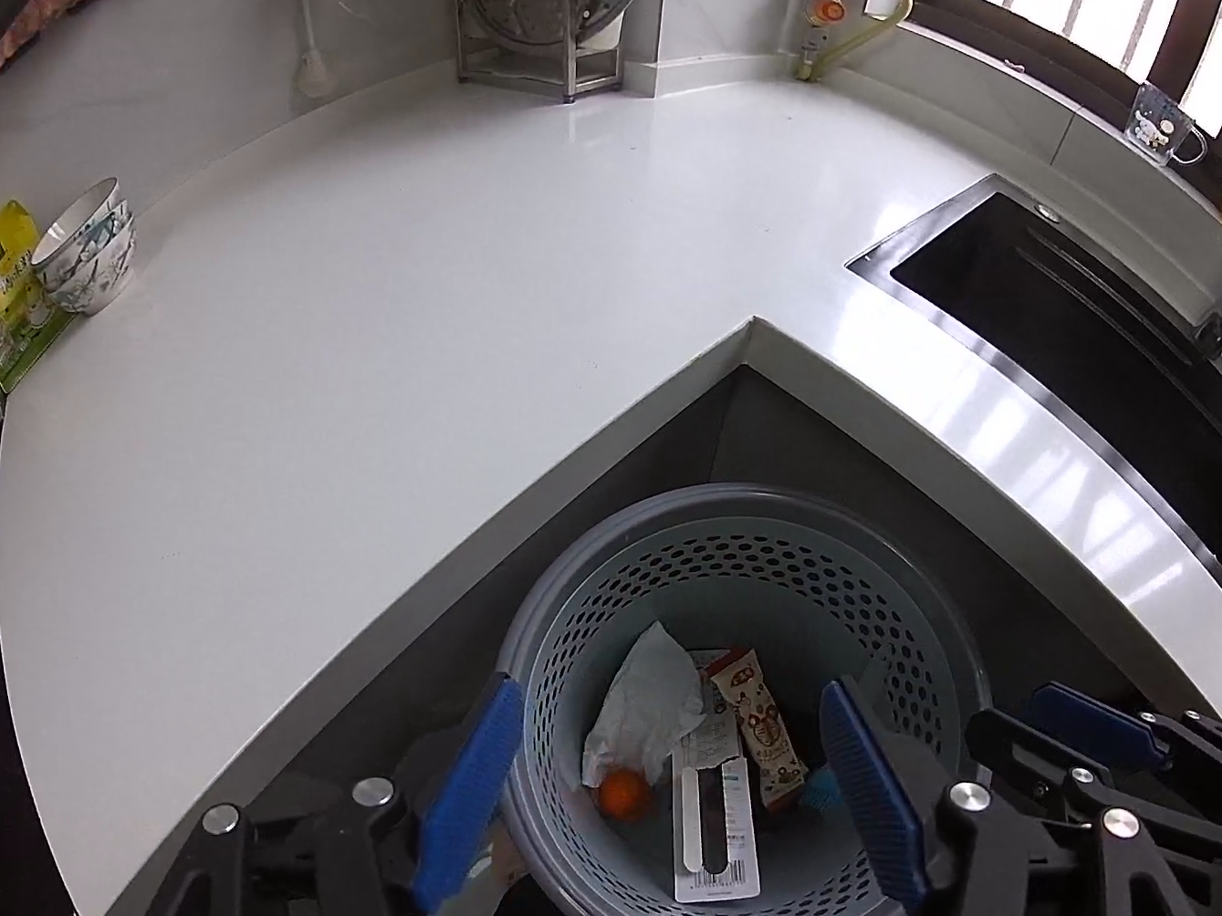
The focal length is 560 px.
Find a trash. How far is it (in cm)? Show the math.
Pixel: (654, 696)
Endpoints: (606, 694), (679, 738)
Apparent size = √((679 − 606)² + (738 − 694)²) = 85 px
Real size ≈ 6.4 cm
Distance = focal length × real size ÷ apparent size = 560 × 6.4 ÷ 85 = 42.2 cm
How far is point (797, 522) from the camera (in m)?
0.324
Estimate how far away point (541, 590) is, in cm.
27.0
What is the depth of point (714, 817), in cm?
33.9
